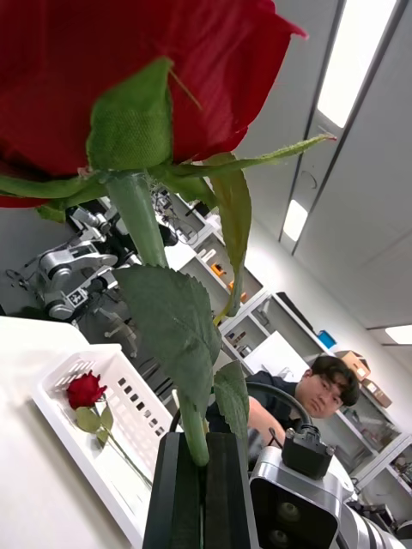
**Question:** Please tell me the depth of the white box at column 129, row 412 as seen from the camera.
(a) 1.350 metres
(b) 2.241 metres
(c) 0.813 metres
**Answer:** c

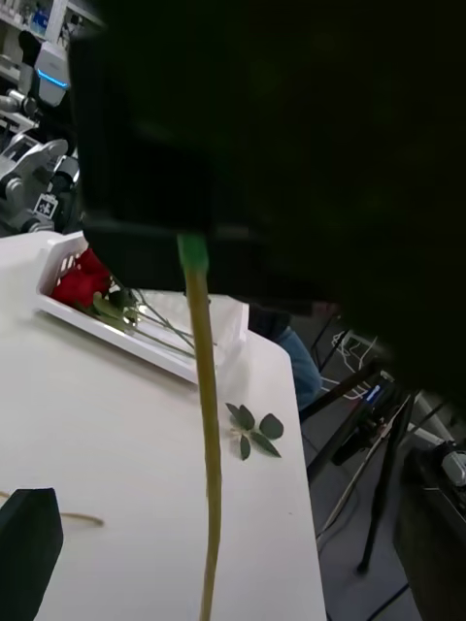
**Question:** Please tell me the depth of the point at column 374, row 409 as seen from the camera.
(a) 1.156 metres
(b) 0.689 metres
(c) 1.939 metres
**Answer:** a

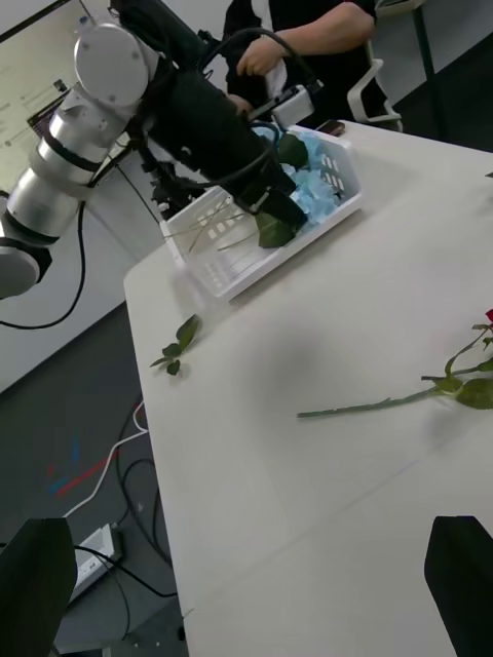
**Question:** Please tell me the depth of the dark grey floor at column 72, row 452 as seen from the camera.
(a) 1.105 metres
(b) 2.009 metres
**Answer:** b

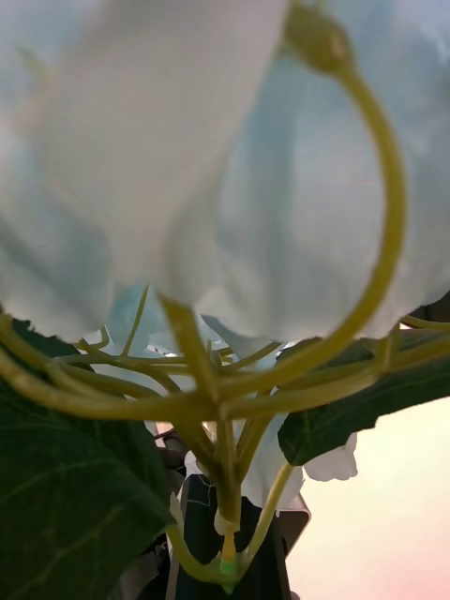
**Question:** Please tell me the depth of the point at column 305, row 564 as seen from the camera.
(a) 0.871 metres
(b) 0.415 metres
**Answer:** b

